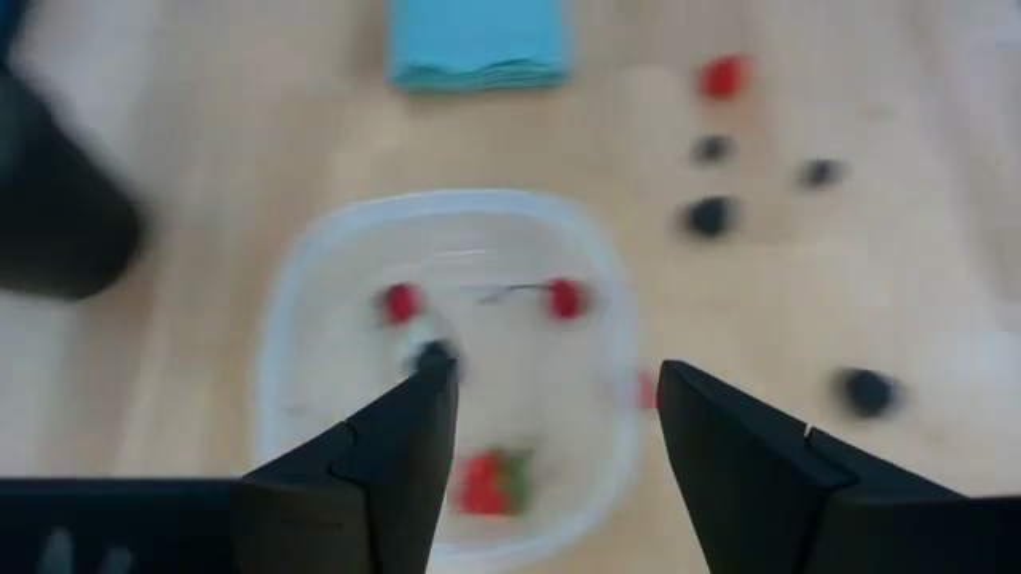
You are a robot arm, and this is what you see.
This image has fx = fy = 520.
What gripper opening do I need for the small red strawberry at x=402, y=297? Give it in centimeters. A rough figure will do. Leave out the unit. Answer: 2
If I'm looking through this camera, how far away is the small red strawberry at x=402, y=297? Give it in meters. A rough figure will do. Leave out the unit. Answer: 0.26
